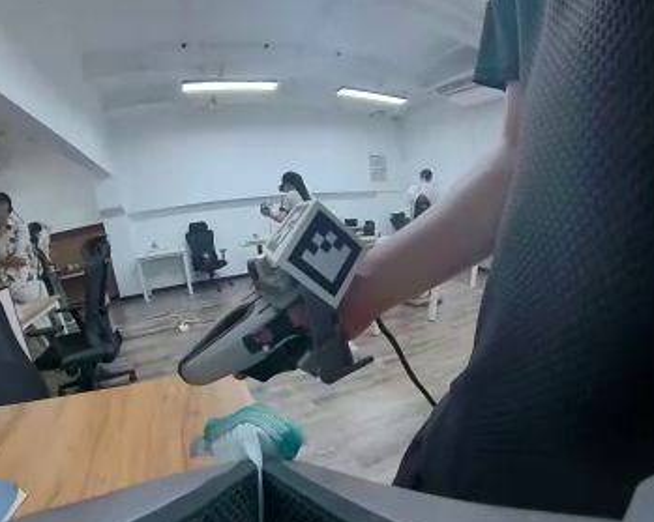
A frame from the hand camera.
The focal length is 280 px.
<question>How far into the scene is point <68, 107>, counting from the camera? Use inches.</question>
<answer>78.5</answer>
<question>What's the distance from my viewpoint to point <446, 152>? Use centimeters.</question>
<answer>492.7</answer>
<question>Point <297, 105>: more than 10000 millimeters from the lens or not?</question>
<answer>no</answer>
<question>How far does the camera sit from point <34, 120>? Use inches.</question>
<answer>54.3</answer>
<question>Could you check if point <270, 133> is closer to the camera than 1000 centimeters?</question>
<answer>yes</answer>
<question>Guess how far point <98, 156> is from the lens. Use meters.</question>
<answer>2.891</answer>
